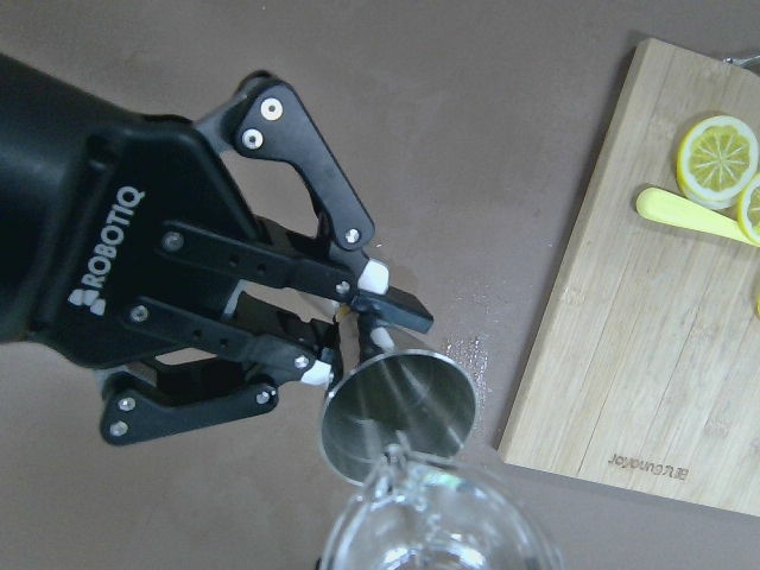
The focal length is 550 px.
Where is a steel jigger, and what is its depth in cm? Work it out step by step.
Position in the image: (399, 404)
Edge pixels: (330, 386), (465, 441)
Apparent span = sqrt((465 - 330)**2 + (441 - 386)**2) = 146 px
Real span ~ 5.1 cm
Distance = focal length * real span / apparent span = 550 * 5.1 / 146 = 19.2 cm
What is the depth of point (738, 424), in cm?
44.1
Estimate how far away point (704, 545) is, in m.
0.486
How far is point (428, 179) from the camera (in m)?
0.398
